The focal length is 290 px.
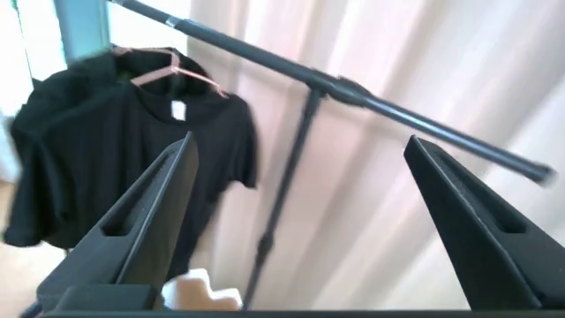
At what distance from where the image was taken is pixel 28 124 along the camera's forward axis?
0.486 metres

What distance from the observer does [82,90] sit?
20.90 inches

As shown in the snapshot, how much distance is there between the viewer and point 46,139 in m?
0.512

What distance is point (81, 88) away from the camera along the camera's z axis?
1.741ft

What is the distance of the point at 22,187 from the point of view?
0.552 metres

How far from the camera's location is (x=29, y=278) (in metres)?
1.144

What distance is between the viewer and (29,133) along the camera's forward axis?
489 millimetres
